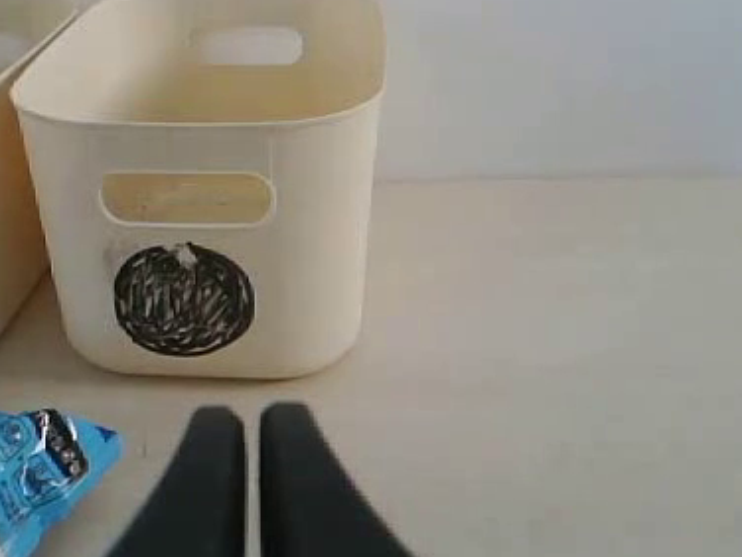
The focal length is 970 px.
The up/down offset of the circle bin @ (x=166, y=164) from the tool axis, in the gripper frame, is 57 millimetres down.
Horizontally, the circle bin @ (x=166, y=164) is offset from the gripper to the left.
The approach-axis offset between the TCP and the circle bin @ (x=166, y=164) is 302 millimetres.
